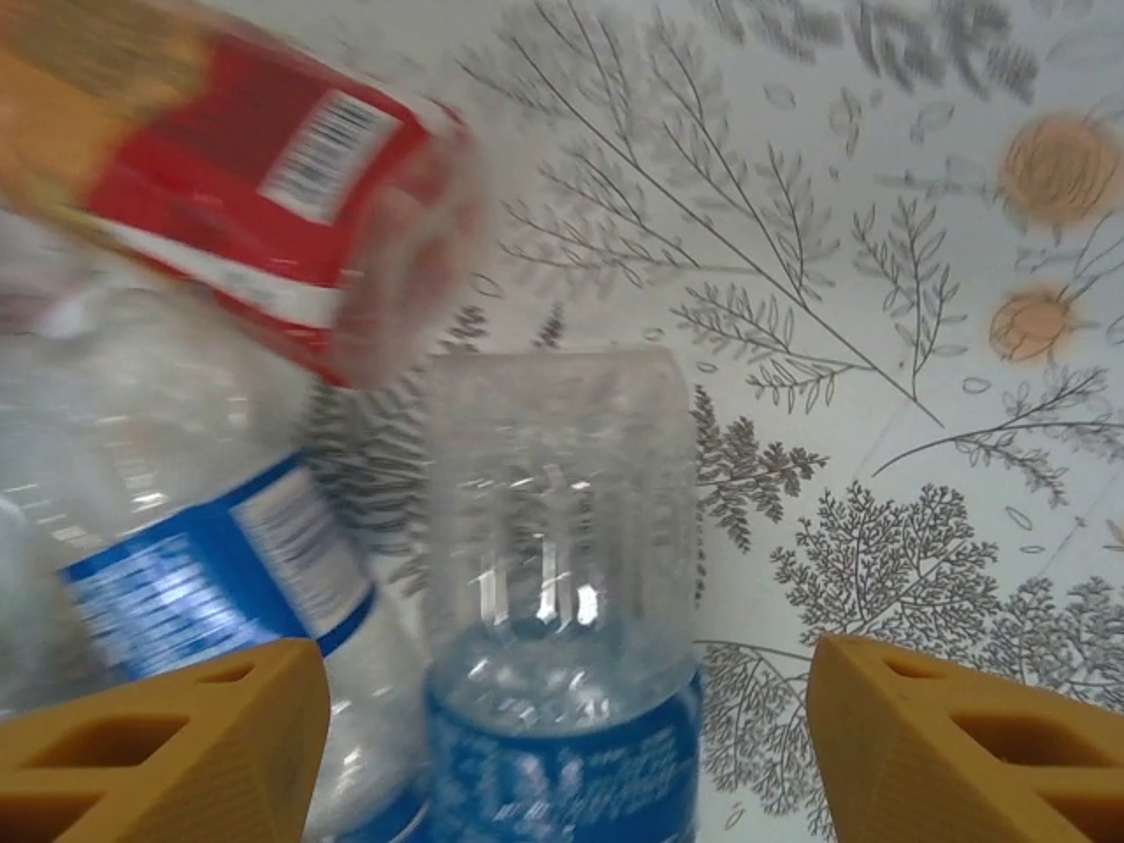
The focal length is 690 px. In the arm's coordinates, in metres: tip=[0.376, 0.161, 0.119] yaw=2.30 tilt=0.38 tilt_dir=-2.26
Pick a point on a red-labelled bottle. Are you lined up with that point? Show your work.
Red-labelled bottle: at (264, 158)
Spot straight below the gripper: (580, 578)
Offset right in the image ≈ -0.056 m
Offset up in the image ≈ 0.078 m
Image right, in the arm's axes = (cos(yaw), sin(yaw)) = (cos(2.30), sin(2.30)) = (-0.666, 0.746)
Image up, in the arm's axes = (-sin(yaw), cos(yaw)) = (-0.746, -0.666)
Move = offset right × image right + offset up × image up = -0.056 × (-0.666, 0.746) + 0.078 × (-0.746, -0.666) = (-0.021, -0.094) m
New position = tip + move = (0.376, 0.161) + (-0.021, -0.094) = (0.355, 0.067) m
Length of the move = √((-0.021)² + (-0.094)²) = 0.096 m
Lined up (within 0.02 m)? 0.096 ≥ 0.02, so no
